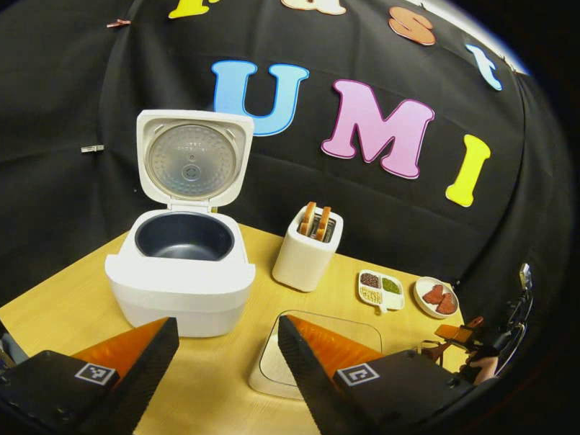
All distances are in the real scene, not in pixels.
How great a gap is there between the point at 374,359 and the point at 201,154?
0.47 meters

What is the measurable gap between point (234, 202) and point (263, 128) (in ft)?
1.05

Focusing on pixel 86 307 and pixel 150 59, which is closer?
pixel 86 307

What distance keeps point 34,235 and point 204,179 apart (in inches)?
31.20

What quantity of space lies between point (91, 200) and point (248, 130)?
86.4cm

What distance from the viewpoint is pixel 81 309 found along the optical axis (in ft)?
0.94

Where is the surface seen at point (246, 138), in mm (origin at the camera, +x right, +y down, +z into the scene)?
(-81, -180, 432)

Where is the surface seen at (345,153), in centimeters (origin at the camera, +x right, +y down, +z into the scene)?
(19.0, -23.1, 71.2)

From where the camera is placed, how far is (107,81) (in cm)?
56.9

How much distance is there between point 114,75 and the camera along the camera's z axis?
1.874 ft

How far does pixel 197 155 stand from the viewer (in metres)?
0.43

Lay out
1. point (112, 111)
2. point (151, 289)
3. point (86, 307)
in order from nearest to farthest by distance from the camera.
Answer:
point (151, 289)
point (86, 307)
point (112, 111)

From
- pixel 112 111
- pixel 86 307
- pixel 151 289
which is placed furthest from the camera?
pixel 112 111

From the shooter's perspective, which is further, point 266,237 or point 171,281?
point 266,237

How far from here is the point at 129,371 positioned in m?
0.06

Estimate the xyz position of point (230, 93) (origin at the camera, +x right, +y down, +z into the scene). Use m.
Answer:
(-0.172, -0.480, 0.658)

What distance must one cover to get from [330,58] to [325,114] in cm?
23.2

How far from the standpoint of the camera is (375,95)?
2.027ft

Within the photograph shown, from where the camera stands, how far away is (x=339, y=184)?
754 mm

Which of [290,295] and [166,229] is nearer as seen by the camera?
[166,229]

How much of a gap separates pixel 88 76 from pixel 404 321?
1454 millimetres

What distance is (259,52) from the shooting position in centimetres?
58.6

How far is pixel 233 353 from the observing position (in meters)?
0.34
